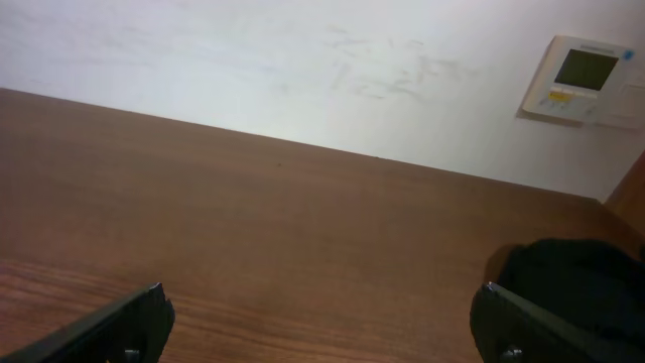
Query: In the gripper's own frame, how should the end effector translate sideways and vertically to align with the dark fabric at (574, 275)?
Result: 26.3 centimetres to the right; 15.7 centimetres down
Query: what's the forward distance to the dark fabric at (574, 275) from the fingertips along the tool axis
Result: 19.4 centimetres
